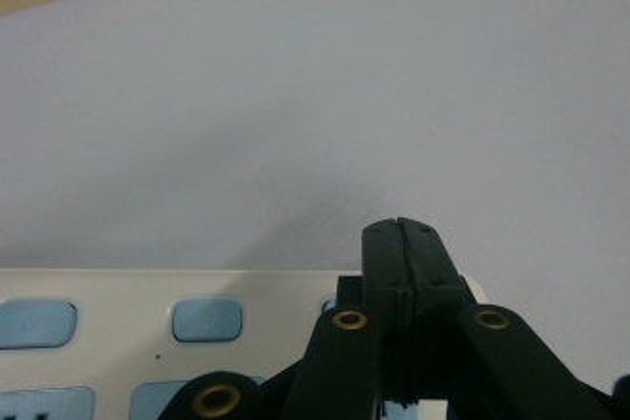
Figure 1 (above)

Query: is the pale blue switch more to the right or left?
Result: left
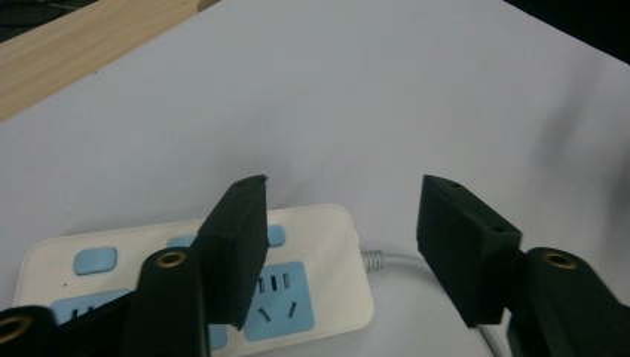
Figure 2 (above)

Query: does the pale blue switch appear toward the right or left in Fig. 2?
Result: left
